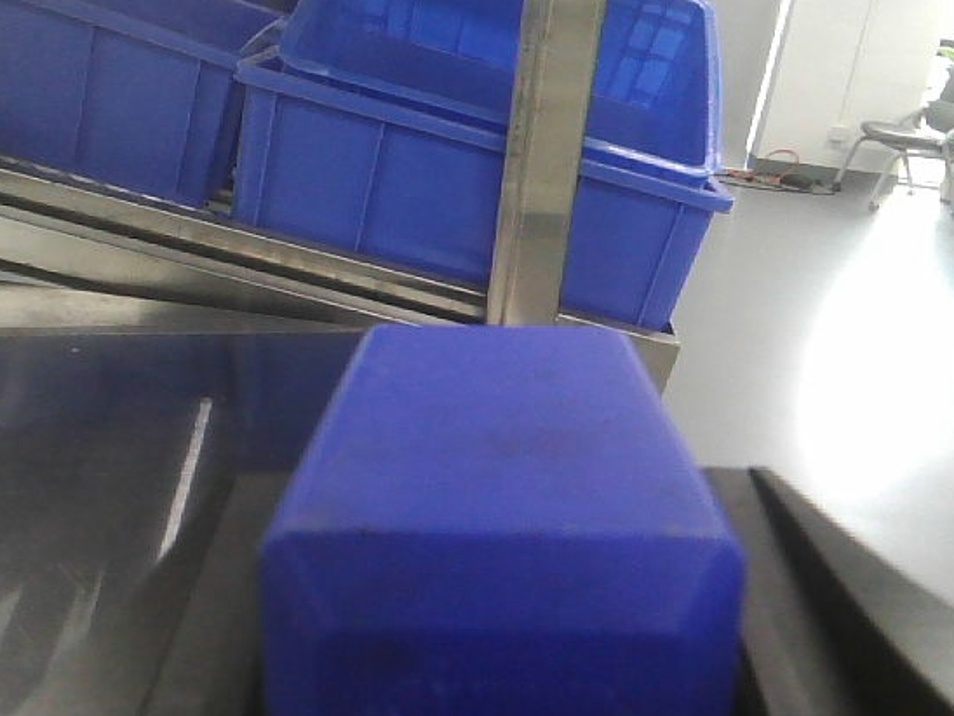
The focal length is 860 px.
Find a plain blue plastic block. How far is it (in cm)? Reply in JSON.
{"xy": [502, 558], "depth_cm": 7.0}
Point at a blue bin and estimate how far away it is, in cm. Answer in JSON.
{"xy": [87, 65], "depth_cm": 83.3}
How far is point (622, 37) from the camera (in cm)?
106.4
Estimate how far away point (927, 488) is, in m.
2.012
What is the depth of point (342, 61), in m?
1.024
